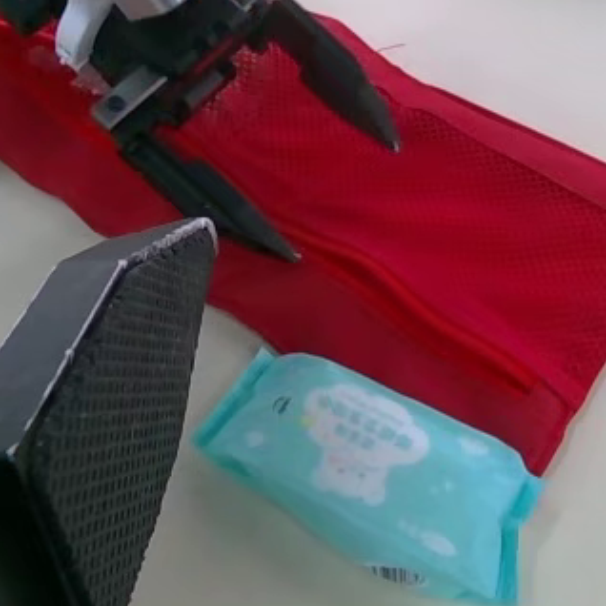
<question>What distance is the teal wipes pack from the camera at (inches)?</question>
<answer>Along the camera's viewing axis, the teal wipes pack is 8.3 in out.</answer>
<question>check: width of the teal wipes pack < 1 in?</question>
<answer>No</answer>
<question>What does the teal wipes pack measure lengthwise (inches)?</question>
<answer>Based on the photo, the length of the teal wipes pack is estimated at 3.9 in.</answer>
